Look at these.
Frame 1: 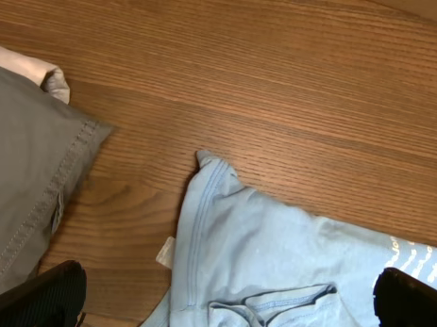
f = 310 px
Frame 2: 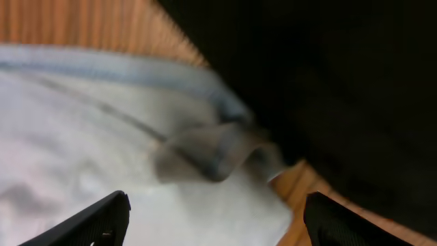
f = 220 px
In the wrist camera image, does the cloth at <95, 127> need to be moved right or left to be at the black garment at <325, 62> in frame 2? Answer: right
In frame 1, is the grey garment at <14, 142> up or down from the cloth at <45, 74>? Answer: down
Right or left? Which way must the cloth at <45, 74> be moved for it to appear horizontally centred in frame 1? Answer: right
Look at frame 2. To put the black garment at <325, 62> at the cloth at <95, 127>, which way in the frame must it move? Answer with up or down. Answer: down
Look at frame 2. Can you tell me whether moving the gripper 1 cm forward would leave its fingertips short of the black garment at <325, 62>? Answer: Yes
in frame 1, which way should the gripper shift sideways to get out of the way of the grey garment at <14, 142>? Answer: right
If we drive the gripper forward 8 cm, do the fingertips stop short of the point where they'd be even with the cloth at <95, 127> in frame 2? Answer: No
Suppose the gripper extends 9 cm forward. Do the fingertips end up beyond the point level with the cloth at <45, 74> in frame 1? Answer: No
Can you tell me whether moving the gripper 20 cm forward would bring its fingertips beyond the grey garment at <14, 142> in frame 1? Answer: Yes
